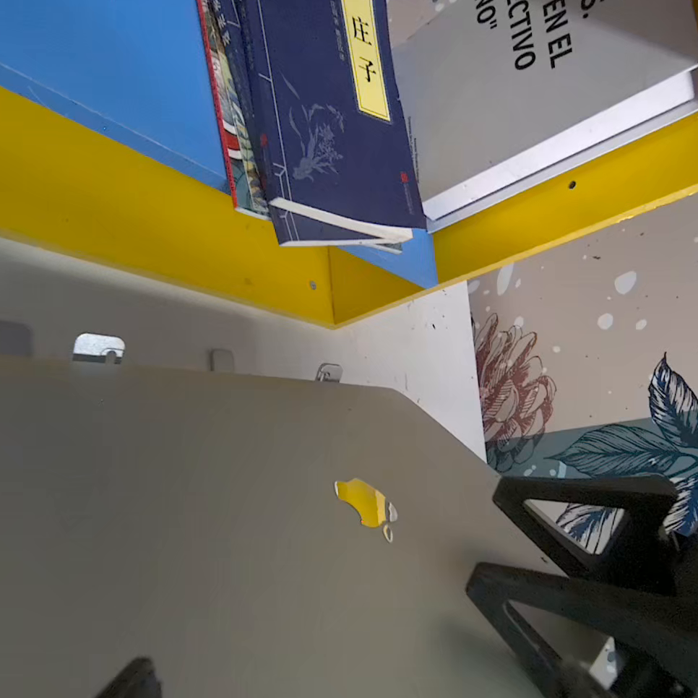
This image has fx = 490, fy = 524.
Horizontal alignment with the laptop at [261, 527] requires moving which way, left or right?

left

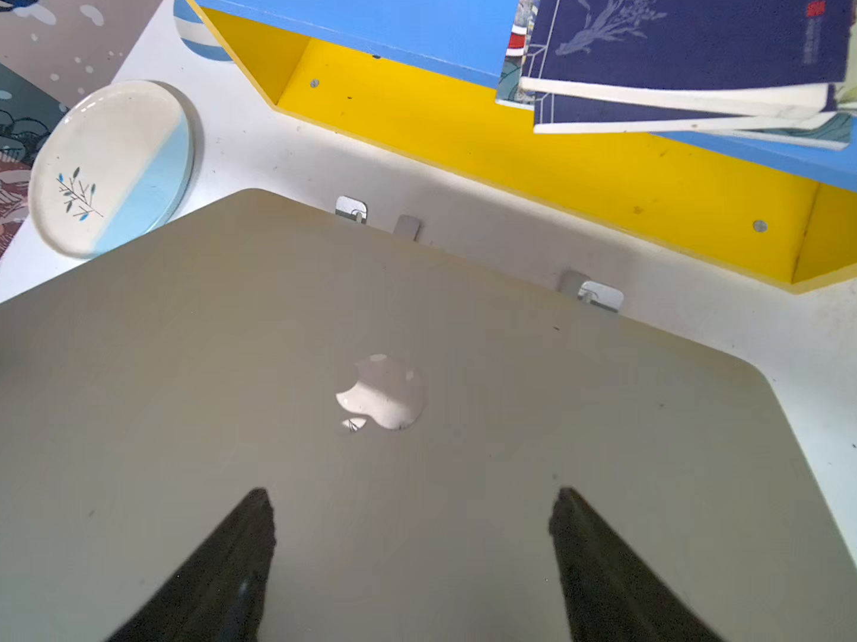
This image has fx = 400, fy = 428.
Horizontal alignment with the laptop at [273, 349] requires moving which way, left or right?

left

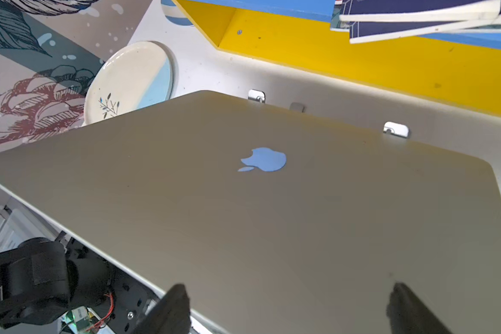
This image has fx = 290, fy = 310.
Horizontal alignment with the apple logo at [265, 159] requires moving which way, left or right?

left

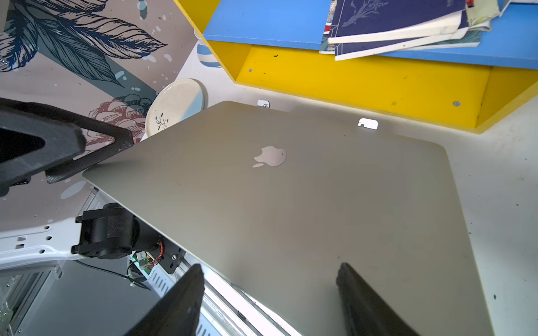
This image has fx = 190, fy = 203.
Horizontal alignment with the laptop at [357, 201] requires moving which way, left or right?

right

